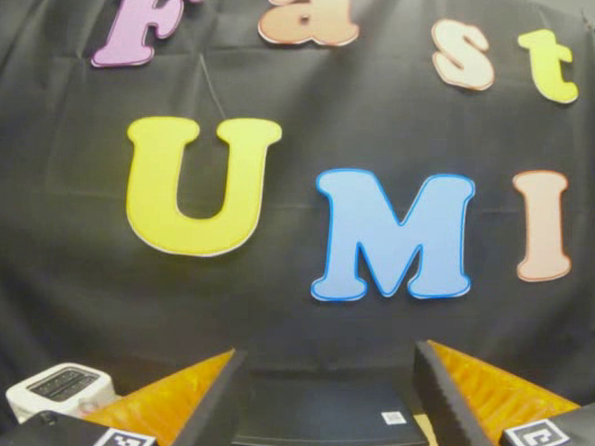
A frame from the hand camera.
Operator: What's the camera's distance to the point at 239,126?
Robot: 29.8 inches.
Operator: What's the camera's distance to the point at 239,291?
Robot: 29.5 inches.
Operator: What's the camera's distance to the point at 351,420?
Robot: 19.0 inches.
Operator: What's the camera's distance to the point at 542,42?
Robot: 29.7 inches.
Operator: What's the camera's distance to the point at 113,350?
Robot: 28.9 inches.
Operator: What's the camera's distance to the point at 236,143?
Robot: 29.6 inches.
